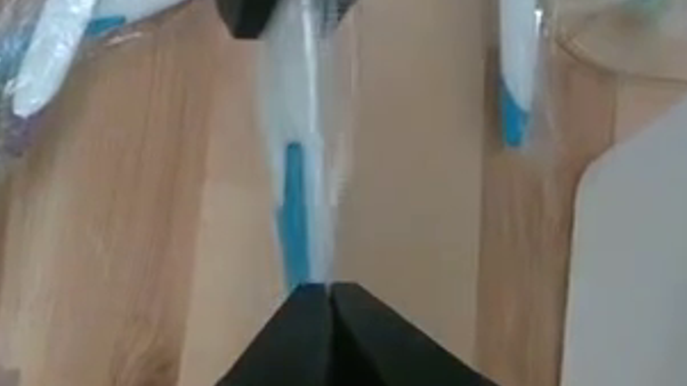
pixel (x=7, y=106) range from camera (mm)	197
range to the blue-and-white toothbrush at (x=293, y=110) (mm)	119
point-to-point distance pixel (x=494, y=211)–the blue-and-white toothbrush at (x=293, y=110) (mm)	131
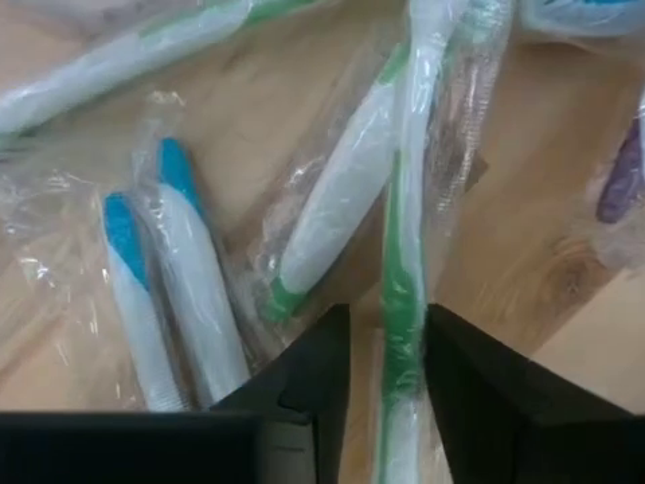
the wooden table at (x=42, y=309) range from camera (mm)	112
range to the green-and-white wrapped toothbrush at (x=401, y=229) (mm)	96
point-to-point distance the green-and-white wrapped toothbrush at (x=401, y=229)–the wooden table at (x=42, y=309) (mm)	91
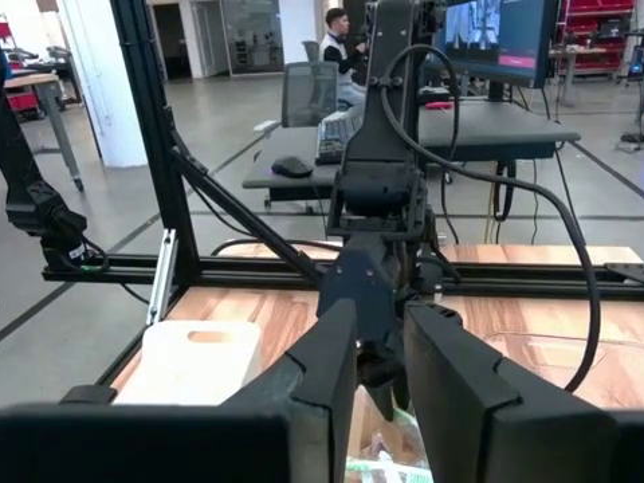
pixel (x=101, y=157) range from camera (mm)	4373
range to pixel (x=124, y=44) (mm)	581
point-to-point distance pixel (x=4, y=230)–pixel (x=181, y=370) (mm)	3506
